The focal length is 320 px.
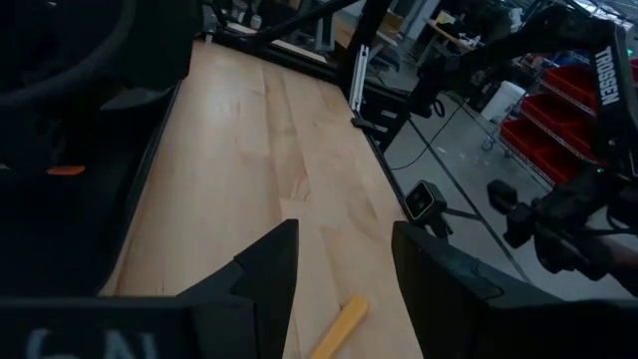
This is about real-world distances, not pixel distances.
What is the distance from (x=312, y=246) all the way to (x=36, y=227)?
9.01 inches

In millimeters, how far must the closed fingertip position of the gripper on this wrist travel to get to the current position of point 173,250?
211

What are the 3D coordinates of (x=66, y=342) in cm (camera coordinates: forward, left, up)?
(3.5, 2.8, -1.8)

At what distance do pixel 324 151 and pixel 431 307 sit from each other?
17.21 inches

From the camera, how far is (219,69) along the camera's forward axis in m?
0.572

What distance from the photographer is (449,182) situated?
2.683m

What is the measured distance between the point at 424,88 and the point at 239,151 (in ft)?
1.836

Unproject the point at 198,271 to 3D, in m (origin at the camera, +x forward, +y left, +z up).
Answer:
(0.264, 0.101, -0.073)

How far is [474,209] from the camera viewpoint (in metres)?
2.512

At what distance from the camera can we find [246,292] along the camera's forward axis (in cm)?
6.1

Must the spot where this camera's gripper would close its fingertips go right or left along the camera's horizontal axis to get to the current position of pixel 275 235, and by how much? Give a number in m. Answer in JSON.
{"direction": "left", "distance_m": 0.023}

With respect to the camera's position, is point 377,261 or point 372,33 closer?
point 377,261

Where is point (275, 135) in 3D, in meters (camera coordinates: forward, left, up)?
(0.480, 0.068, 0.070)

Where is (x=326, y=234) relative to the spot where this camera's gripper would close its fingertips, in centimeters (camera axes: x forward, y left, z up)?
(25.3, 0.4, -4.0)

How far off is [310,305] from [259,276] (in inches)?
9.28

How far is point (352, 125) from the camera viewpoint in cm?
63.0

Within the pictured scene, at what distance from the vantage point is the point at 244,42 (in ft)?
2.200

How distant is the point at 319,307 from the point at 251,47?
57.6 centimetres

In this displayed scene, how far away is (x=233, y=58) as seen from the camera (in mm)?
634

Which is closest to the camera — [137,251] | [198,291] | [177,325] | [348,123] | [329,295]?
[177,325]

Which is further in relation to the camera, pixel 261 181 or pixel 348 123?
pixel 348 123

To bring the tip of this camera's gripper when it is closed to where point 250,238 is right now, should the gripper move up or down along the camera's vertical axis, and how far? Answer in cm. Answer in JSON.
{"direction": "down", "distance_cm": 3.6}

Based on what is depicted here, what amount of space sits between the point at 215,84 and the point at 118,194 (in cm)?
29.3

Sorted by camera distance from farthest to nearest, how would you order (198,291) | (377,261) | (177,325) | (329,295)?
(377,261)
(329,295)
(198,291)
(177,325)

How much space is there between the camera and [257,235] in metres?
0.321

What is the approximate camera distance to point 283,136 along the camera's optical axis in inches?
19.20

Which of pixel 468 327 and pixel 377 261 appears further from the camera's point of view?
pixel 377 261
